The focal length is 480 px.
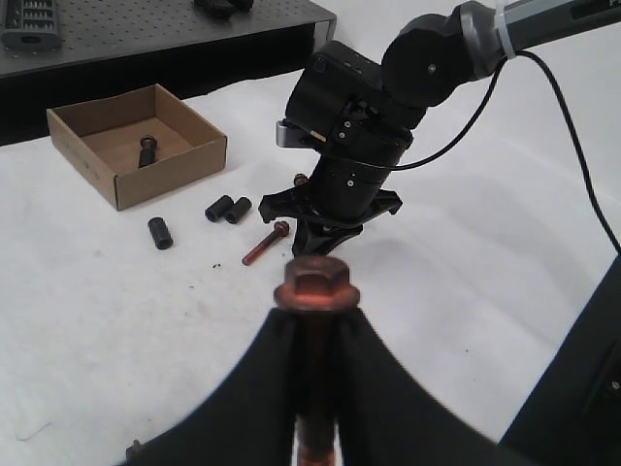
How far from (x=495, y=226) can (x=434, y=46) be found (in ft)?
1.122

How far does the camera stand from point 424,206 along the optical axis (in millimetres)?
637

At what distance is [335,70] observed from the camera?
15.52 inches

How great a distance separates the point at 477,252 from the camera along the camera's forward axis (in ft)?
1.925

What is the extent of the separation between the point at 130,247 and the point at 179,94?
0.337 m

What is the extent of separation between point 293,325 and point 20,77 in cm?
62.3

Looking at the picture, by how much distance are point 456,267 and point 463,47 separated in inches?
11.07

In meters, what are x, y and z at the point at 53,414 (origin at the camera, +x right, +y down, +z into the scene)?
(-0.190, 0.149, 0.357)

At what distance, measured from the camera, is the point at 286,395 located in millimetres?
84

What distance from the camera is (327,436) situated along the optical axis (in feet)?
0.357

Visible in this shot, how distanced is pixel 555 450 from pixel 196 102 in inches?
24.18

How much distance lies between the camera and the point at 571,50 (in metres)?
0.703

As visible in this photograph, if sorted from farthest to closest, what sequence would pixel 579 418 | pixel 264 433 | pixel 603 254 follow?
1. pixel 603 254
2. pixel 579 418
3. pixel 264 433

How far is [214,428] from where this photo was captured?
6.8cm

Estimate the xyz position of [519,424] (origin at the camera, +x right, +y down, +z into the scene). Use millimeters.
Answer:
(180, 184, 419)

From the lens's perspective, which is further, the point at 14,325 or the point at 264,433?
the point at 14,325

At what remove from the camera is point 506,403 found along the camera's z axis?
0.435 m

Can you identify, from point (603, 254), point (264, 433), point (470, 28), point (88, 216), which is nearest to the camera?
point (264, 433)

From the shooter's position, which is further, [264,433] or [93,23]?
[93,23]

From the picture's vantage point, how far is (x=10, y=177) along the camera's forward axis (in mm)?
529

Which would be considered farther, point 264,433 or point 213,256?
point 213,256

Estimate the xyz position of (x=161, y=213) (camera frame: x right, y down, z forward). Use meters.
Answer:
(-0.166, 0.001, 0.533)

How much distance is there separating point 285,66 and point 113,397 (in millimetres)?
691
